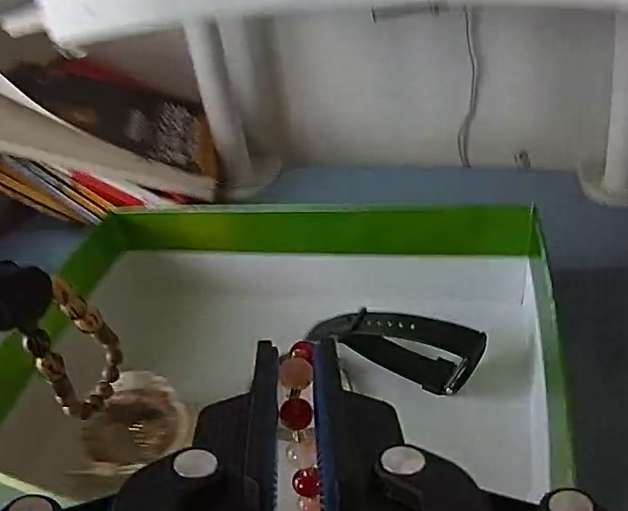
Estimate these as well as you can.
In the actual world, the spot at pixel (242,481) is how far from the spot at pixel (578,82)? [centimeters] 45.4
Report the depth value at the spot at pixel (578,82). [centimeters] 41.8
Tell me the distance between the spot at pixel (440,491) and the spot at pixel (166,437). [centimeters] 21.2
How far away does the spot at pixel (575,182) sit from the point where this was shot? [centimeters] 43.1
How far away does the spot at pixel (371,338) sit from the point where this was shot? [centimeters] 30.7
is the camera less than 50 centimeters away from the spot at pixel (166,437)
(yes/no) yes
